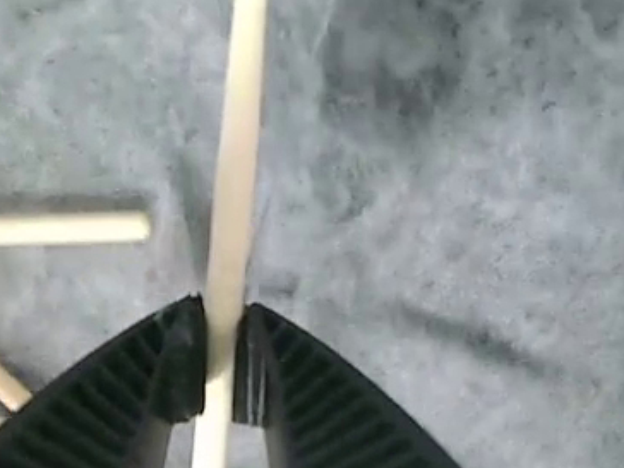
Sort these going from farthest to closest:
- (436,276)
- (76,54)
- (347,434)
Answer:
(436,276) → (76,54) → (347,434)

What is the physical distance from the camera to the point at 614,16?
15.8cm

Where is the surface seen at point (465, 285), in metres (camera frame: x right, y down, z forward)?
(0.036, 0.012, 0.190)

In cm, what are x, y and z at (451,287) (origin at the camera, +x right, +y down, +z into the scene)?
(3.3, 1.3, 19.0)

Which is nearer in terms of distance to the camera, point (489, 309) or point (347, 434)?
point (347, 434)

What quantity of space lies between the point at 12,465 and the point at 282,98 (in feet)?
0.312

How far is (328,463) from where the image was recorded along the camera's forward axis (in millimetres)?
95

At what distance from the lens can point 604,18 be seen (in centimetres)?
15.8

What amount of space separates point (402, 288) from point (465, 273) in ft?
0.050

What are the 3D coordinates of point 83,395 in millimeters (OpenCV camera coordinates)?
(-31, 22, 104)

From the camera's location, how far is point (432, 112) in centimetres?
16.6

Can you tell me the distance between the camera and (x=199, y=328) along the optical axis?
0.124m

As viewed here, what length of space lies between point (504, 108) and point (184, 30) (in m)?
0.069

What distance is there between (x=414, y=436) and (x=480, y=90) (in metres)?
0.088

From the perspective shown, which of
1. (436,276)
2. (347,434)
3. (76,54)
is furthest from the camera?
(436,276)

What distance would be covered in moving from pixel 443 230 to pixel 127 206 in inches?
2.85

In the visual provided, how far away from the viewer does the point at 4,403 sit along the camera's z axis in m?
0.195

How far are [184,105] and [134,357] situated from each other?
65mm

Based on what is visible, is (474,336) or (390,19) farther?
(474,336)

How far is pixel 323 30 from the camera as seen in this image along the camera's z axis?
0.509 ft

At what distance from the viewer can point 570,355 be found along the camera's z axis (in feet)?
0.666

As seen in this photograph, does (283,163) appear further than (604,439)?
No

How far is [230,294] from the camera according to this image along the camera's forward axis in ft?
0.446
